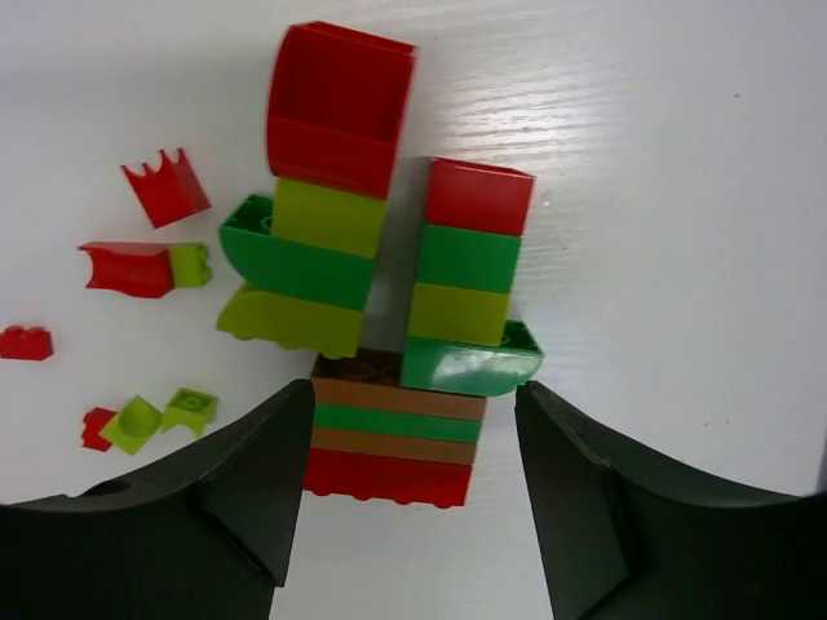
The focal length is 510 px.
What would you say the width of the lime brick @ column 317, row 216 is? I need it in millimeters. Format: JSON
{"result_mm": 18}
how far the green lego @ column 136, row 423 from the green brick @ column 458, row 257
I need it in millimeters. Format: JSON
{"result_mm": 148}
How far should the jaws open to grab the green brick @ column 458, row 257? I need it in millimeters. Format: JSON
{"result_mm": 18}
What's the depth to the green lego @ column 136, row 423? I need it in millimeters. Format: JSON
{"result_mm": 204}
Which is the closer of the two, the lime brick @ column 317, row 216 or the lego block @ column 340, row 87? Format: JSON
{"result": "lego block"}
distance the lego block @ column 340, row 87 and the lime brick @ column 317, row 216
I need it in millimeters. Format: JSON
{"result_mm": 38}
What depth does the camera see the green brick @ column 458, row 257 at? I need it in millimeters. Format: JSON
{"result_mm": 162}
